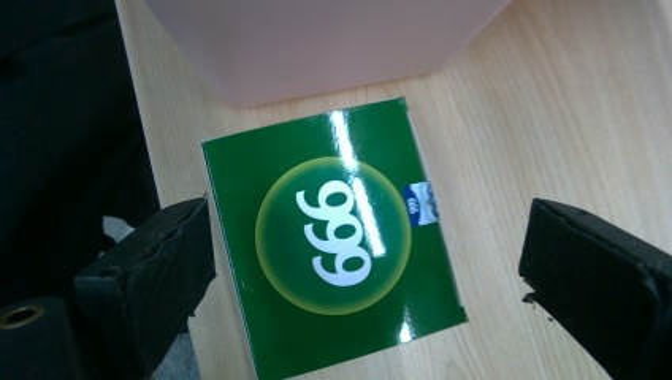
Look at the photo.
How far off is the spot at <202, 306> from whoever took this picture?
Approximately 7.4 in.

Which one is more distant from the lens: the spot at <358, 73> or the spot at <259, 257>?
The spot at <358, 73>.

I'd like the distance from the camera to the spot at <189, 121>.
Approximately 7.8 in.

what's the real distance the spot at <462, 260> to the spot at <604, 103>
Approximately 5.8 in.

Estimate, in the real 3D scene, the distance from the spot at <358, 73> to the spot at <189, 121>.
Approximately 4.0 in.

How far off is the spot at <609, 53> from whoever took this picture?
Approximately 9.2 in.

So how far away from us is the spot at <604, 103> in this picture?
Approximately 9.0 in.

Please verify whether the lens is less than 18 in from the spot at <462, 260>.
Yes.

